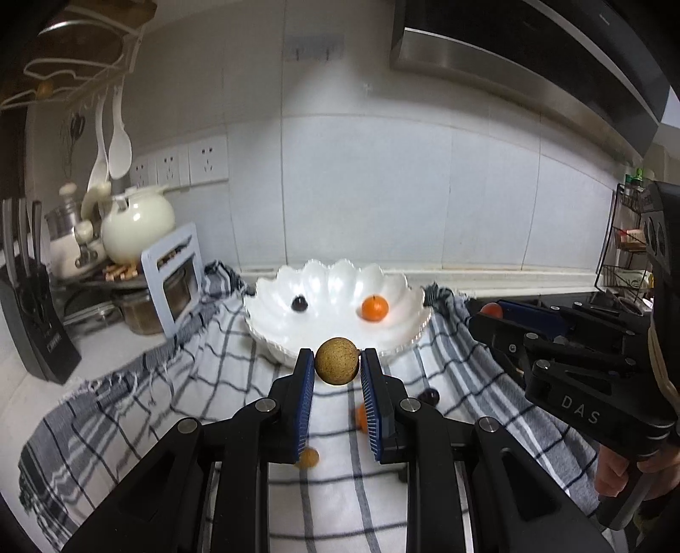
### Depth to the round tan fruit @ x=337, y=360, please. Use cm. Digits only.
11.4

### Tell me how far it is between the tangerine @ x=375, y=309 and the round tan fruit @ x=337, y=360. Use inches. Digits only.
12.7

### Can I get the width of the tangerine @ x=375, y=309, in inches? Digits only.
1.8

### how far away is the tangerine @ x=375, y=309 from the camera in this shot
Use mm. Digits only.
431

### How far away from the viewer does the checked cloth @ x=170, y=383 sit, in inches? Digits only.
11.7

